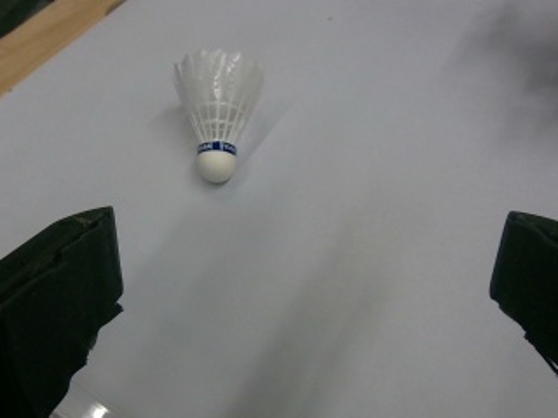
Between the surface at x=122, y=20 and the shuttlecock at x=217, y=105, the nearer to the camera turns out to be the shuttlecock at x=217, y=105.
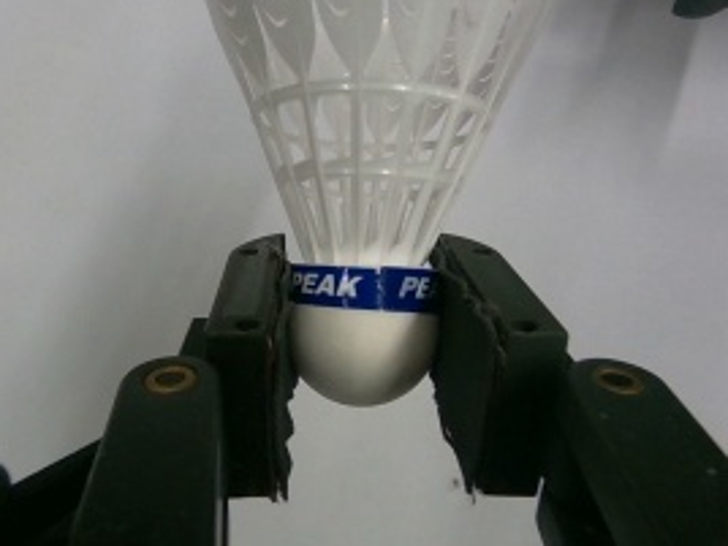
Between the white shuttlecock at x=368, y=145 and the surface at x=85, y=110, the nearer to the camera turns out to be the white shuttlecock at x=368, y=145.
